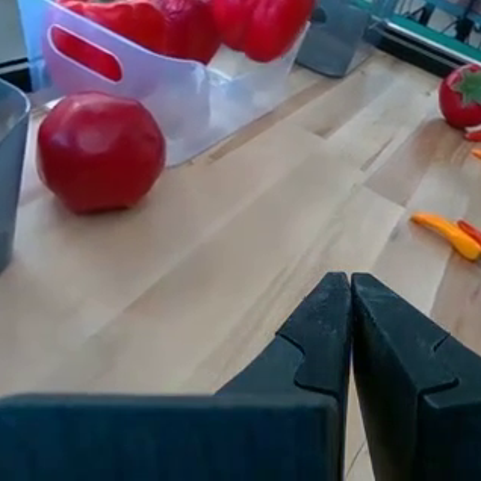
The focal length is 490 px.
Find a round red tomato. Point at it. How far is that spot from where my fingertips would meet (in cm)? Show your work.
Where the fingertips would meet: at (354, 298), depth ≈ 11.0 cm
Round red tomato: at (472, 94), depth ≈ 51.8 cm
Ahead = object depth − fingertip depth = 51.8 − 11.0 = 40.8 cm
Right of the fingertips ≈ 16.4 cm
Down from the fingertips ≈ -14.4 cm
Straight-line distance = √(ahead² + right² + down²) = √(40.8² + 16.4² + (-14.4)²) = 46.3 cm
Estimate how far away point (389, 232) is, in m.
0.348
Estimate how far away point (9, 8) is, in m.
2.525
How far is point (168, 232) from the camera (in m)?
0.281
